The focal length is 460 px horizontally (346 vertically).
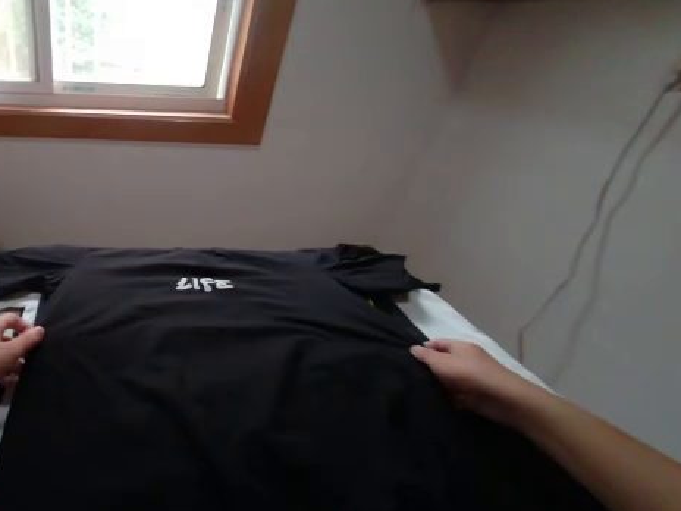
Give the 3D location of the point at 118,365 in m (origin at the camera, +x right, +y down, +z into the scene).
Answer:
(-0.203, 0.146, 0.418)

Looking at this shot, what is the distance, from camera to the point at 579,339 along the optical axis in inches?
48.40

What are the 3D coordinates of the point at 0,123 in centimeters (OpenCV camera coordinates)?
(-87.1, -47.7, 101.2)

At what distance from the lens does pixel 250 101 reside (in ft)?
4.093

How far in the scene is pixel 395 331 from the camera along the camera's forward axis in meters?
0.596

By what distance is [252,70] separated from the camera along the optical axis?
120.3cm

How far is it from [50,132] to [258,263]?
89.6 cm

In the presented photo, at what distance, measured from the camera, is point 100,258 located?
0.585m

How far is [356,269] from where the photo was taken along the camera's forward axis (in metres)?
0.719

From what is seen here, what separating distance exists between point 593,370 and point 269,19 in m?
1.224

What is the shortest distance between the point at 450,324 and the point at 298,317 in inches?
6.98

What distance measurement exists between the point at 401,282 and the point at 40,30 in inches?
45.39

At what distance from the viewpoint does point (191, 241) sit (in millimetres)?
1356

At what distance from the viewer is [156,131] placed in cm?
120.7

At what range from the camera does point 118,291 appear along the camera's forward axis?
52.1 cm

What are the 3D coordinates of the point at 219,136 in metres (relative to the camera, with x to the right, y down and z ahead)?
(-0.312, -0.439, 1.266)
